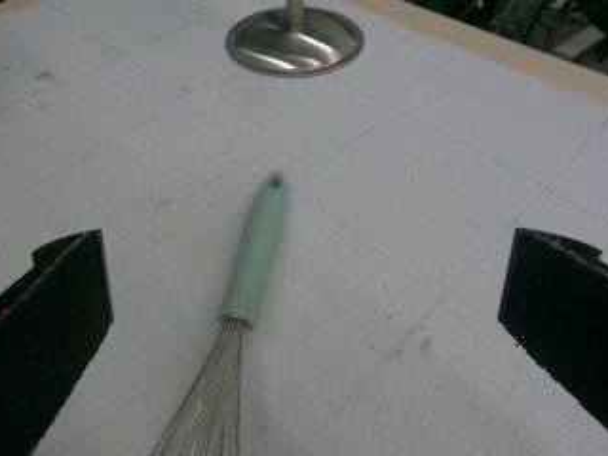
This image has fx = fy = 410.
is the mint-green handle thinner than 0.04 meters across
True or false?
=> true
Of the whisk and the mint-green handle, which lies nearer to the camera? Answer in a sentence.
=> Of the whisk and the mint-green handle, the shallower in depth is the whisk.
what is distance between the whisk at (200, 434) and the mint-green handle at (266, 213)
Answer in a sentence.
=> Going straight from the whisk at (200, 434) to the mint-green handle at (266, 213) covers 0.136 meters.
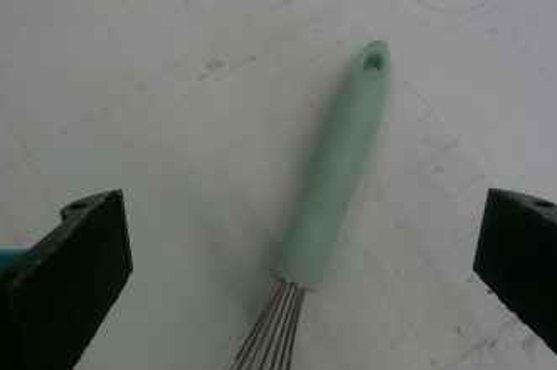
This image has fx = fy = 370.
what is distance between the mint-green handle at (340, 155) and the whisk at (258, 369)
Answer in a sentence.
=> Going straight from the mint-green handle at (340, 155) to the whisk at (258, 369) covers 0.102 meters.
